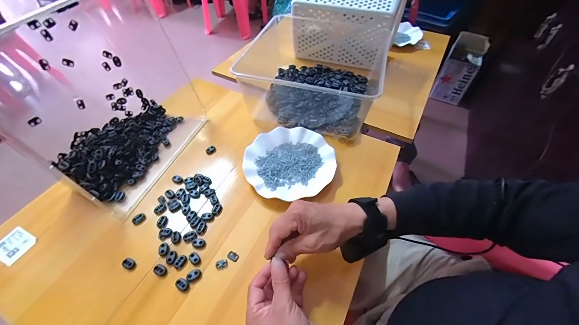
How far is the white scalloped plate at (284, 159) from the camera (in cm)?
51.9
